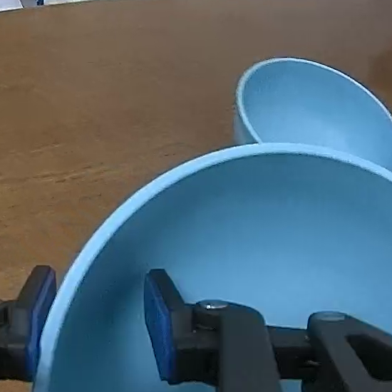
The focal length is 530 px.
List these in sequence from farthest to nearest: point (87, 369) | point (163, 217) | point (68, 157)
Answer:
point (68, 157) → point (163, 217) → point (87, 369)

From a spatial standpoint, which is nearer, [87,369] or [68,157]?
[87,369]

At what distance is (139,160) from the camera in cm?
44.1

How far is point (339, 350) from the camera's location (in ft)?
0.287

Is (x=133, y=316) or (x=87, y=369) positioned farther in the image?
(x=133, y=316)

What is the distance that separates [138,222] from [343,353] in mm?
74

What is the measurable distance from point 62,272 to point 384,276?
0.793ft

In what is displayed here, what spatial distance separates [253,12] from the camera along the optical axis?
639 millimetres

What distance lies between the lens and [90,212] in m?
0.397

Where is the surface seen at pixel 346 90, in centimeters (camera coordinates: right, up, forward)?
(14.0, 9.4, 46.9)

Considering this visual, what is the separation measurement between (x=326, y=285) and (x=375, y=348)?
0.314 feet

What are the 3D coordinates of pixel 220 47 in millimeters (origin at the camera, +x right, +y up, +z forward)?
(29, 163, 572)

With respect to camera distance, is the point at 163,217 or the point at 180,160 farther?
the point at 180,160

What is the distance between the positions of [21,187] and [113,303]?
0.271 meters

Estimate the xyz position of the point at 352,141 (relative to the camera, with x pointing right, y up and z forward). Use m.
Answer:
(0.146, 0.048, 0.476)

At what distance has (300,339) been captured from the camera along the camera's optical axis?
10.2 centimetres

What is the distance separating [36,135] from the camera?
1.406 ft

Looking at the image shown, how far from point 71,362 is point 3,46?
0.439 meters

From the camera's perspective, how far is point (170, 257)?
6.58 inches

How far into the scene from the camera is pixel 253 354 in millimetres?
86

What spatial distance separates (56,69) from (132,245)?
379mm

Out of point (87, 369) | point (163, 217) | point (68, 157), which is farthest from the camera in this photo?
point (68, 157)

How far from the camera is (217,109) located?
507 mm
